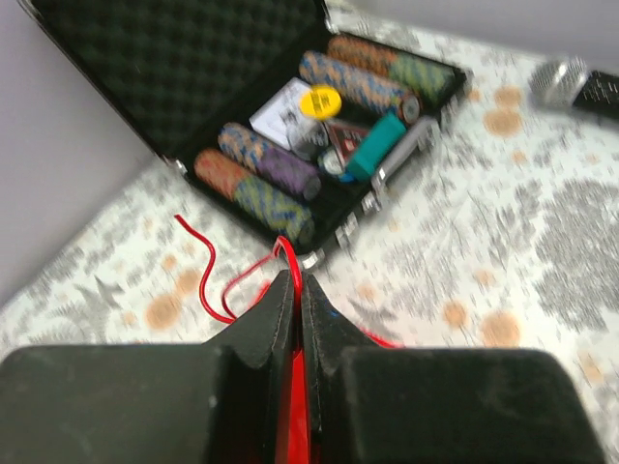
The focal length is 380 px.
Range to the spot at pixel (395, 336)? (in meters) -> Roughly 0.339 m.
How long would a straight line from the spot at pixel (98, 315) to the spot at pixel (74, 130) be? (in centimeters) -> They're about 21.0 cm apart.
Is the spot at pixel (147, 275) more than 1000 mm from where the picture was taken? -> nope
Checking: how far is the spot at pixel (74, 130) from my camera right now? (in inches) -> The spot at pixel (74, 130) sits about 16.7 in away.
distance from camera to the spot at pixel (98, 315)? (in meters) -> About 0.419 m from the camera.
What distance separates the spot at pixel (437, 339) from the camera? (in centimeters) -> Its depth is about 32.9 cm.
